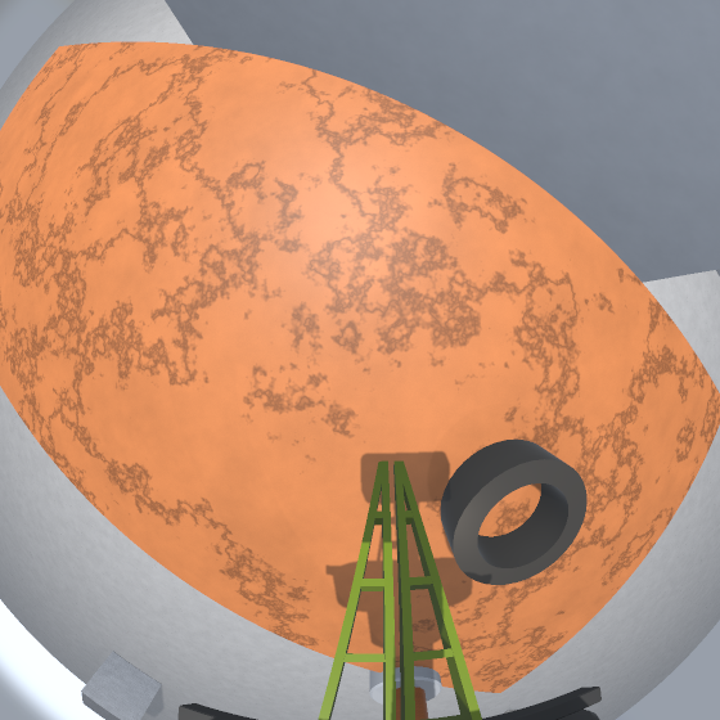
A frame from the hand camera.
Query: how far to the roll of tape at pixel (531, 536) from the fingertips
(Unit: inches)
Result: The gap from the gripper tips to the roll of tape at pixel (531, 536) is around 7.8 in.
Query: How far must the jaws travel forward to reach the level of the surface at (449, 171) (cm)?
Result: The surface at (449, 171) lies ahead of the gripper tips, along the gripper axis, by 19.9 cm.
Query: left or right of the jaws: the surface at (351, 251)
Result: For alignment with the surface at (351, 251), the direction of travel is left.
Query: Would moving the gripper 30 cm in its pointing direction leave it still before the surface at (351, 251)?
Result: no
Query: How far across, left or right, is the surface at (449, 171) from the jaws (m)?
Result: The sideways correction needed to align the end effector with the surface at (449, 171) is 0.056 m right.
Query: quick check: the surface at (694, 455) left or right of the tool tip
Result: To reach the surface at (694, 455), the hand has to go right.
